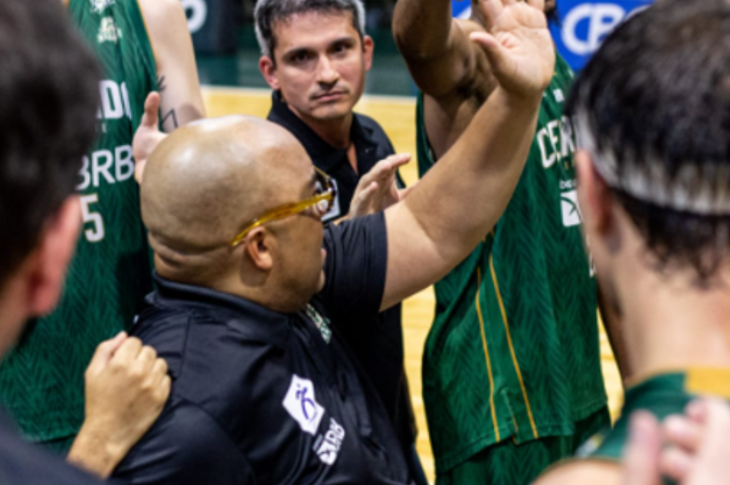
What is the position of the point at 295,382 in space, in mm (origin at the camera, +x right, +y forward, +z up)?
(-119, 2116, -240)

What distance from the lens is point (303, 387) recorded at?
2.12 meters

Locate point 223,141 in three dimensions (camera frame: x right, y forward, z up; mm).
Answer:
(-243, 2114, 174)

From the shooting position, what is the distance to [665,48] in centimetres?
124

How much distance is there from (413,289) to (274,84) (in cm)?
140

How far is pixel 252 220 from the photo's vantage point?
2.12 meters

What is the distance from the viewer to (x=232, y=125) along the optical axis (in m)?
2.13

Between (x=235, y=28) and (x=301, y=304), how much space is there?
33.4ft

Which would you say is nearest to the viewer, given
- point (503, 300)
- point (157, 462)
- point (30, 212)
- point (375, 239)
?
point (30, 212)

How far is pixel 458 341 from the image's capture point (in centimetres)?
303

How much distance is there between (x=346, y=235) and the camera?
2527 millimetres

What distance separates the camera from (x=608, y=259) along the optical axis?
130 cm

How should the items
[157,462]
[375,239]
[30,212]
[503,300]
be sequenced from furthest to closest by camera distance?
[503,300], [375,239], [157,462], [30,212]

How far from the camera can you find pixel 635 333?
1288mm

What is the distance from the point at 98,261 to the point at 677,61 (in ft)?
6.62

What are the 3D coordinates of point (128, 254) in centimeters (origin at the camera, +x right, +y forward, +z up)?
(-58, 303, -3)

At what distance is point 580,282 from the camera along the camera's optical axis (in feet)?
10.0

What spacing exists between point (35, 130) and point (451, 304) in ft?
6.83

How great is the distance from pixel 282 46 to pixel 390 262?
1434mm

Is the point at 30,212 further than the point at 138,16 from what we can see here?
No

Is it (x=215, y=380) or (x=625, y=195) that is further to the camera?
(x=215, y=380)

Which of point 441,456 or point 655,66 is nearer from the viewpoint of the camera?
point 655,66

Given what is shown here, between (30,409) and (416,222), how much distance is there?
113 cm
